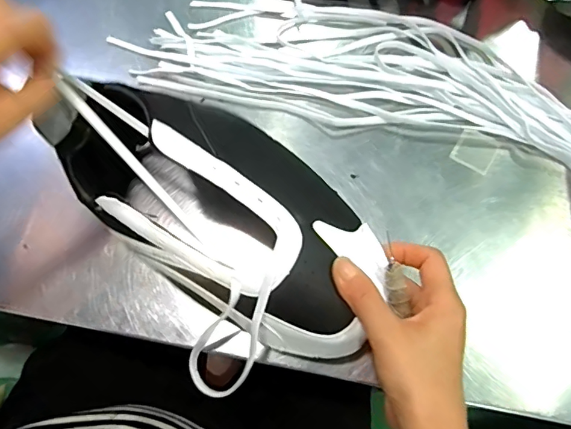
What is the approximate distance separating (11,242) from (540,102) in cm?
47.7

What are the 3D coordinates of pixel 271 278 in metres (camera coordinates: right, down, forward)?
(-0.009, 0.042, 0.310)

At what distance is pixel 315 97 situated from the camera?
425mm

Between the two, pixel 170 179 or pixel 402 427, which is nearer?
pixel 402 427

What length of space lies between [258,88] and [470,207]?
214 millimetres

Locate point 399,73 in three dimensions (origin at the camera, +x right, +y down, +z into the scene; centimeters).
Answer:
(10.4, -12.8, 42.5)

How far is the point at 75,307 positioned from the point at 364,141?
281mm

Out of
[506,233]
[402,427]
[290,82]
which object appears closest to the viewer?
[402,427]

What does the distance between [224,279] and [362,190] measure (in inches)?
5.97

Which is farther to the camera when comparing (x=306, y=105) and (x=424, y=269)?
(x=306, y=105)

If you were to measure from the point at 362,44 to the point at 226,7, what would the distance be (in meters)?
0.139

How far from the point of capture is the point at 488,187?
0.399 meters

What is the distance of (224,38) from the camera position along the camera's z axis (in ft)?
1.466

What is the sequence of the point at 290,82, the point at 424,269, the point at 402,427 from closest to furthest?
the point at 402,427, the point at 424,269, the point at 290,82

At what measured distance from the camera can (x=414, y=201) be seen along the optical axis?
0.398m

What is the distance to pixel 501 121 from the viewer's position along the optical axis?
408mm

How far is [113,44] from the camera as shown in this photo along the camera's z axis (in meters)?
0.452

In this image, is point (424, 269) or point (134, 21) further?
point (134, 21)

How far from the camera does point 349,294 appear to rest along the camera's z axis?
295 mm

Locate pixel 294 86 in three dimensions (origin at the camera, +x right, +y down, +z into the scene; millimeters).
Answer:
(9, -117, 428)

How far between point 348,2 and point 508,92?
173 millimetres

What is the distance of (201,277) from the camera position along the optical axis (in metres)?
0.325

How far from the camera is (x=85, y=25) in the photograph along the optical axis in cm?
46.6
